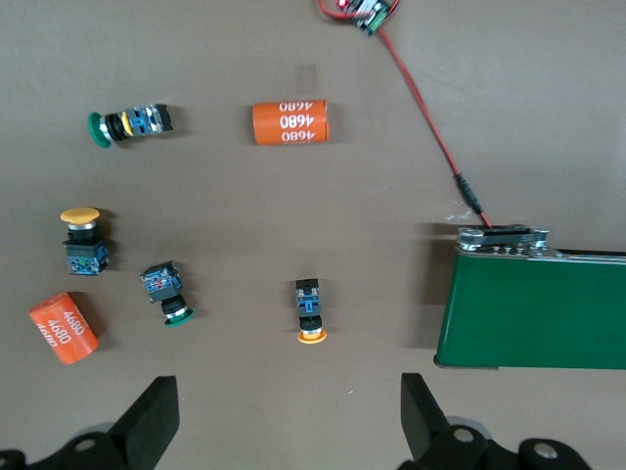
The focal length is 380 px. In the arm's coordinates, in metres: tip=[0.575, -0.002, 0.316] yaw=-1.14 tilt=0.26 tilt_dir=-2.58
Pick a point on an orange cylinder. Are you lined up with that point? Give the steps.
Orange cylinder: at (57, 317)
Where the gripper would land: (297, 200)
Error right in the image ≈ -0.303 m
Error up in the image ≈ -0.127 m
Image right, in the arm's axes = (cos(yaw), sin(yaw)) = (cos(-1.14), sin(-1.14)) = (0.418, -0.909)
Image up, in the arm's axes = (-sin(yaw), cos(yaw)) = (0.909, 0.418)
Move = error right * image right + error up * image up = -0.303 * (0.418, -0.909) + (-0.127) * (0.909, 0.418) = (-0.242, 0.222) m
Goal = tip + move = (0.575, -0.002) + (-0.242, 0.222) = (0.333, 0.220) m
Length of the move = sqrt((-0.242)^2 + 0.222^2) = 0.328 m
Lined up (within 0.02 m)? 0.328 >= 0.02, so no
